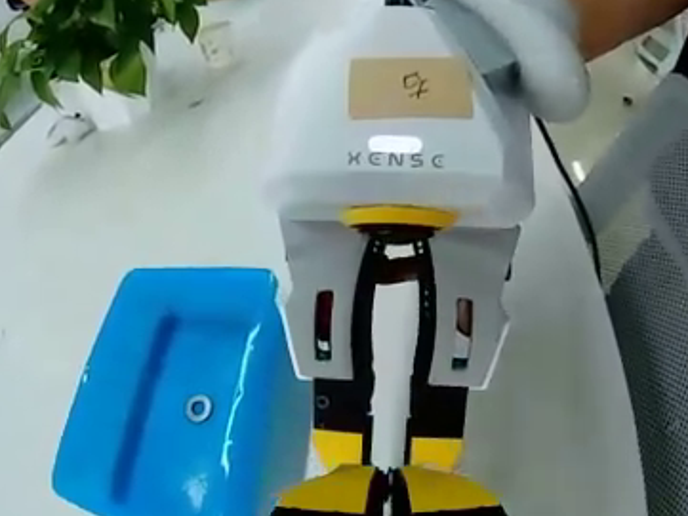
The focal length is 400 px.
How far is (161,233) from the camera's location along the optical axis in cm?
37.2

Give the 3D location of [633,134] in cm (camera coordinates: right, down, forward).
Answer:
(24.0, -11.1, 26.5)

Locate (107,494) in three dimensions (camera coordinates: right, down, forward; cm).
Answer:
(-16.0, 14.8, 19.7)

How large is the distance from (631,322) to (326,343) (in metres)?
0.284

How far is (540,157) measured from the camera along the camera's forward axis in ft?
1.242

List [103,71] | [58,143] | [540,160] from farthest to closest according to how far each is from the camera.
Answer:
[58,143] > [103,71] > [540,160]

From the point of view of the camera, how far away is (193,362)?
0.265 metres

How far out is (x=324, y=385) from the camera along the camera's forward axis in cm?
15.0

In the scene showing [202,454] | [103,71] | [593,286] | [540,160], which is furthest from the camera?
[103,71]

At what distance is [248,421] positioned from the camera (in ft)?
0.655

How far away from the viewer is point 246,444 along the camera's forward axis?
0.637 feet

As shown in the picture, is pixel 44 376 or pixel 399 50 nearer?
pixel 399 50

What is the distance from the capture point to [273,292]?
240 millimetres

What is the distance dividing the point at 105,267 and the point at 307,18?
802 millimetres

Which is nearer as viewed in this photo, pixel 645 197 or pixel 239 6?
pixel 645 197

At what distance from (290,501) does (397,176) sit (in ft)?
0.253

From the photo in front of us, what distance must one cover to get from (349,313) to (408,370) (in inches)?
4.61

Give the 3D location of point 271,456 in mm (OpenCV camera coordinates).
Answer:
(-46, 118, 219)

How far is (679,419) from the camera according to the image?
0.192 meters

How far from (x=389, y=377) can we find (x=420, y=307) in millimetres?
110

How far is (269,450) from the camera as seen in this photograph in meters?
0.221

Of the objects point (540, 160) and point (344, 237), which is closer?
point (344, 237)

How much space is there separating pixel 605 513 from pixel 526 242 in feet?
0.704
